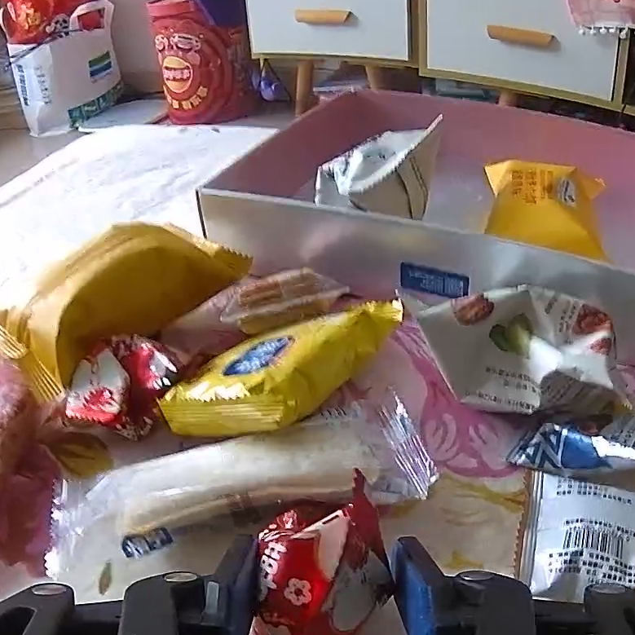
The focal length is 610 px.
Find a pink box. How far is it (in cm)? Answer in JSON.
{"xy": [409, 254], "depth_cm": 26.1}
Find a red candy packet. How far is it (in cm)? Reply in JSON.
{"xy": [324, 567], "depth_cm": 11.8}
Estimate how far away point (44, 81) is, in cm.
142.8
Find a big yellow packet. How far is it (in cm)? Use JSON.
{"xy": [274, 379], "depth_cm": 20.0}
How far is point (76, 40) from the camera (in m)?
1.371
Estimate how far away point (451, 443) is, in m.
0.223
